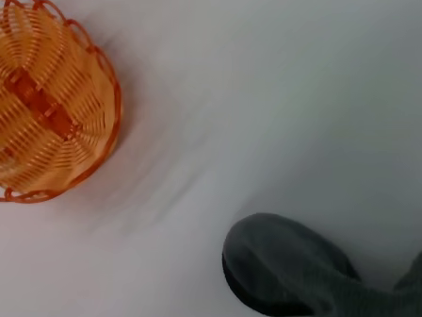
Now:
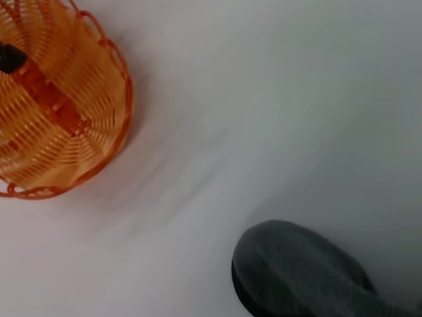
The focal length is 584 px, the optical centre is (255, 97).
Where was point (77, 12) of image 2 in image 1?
[64, 21]
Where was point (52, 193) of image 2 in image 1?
[47, 197]
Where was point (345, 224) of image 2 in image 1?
[330, 215]
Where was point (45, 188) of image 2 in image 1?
[40, 191]
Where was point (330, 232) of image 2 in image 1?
[316, 223]
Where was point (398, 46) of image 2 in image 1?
[376, 43]
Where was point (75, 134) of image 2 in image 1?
[68, 138]
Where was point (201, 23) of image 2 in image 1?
[186, 26]
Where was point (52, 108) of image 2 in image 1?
[44, 113]
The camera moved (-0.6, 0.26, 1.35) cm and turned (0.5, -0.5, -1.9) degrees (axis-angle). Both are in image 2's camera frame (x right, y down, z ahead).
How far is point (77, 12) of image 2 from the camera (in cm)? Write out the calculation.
Match in image 1: (64, 21)
Lens distortion: small
With the camera's turn undone = (64, 21) rotated by (-0.5, 0.5, 1.9) degrees = (72, 20)
Parallax in y = 20 - 12 = 8 px, too small to triangulate
Estimated depth ≈ 37.4 cm
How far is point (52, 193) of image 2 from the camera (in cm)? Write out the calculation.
Match in image 1: (47, 197)
Lens distortion: small
With the camera's turn undone = (47, 197) rotated by (-0.5, 0.5, 1.9) degrees = (49, 195)
Parallax in x = 49 - 52 = -3 px, too small to triangulate
Estimated depth ≈ 35.7 cm
